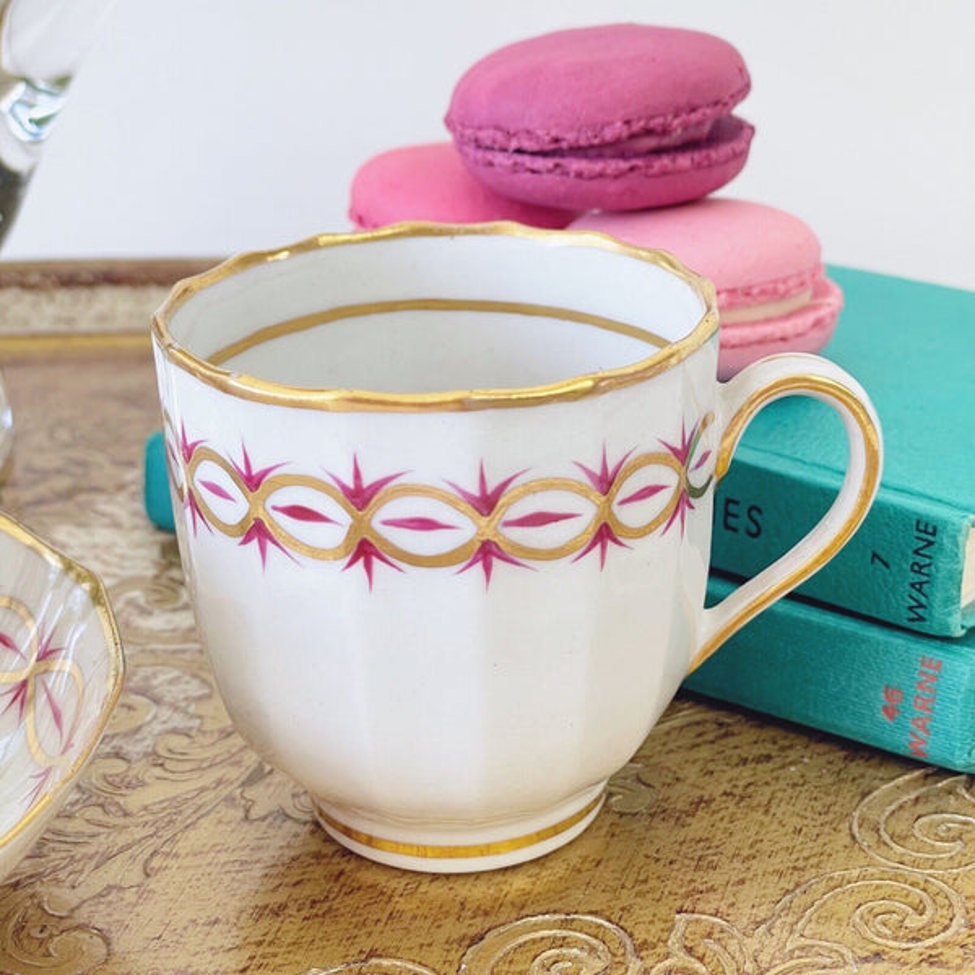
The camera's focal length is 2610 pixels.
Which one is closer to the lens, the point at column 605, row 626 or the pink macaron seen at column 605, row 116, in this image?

the point at column 605, row 626

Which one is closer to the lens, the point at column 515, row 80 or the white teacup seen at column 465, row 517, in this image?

the white teacup seen at column 465, row 517

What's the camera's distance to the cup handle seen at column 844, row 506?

about 33.7 centimetres

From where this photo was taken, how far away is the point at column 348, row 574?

about 31.1 centimetres

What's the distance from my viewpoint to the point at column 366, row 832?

about 34.1 centimetres

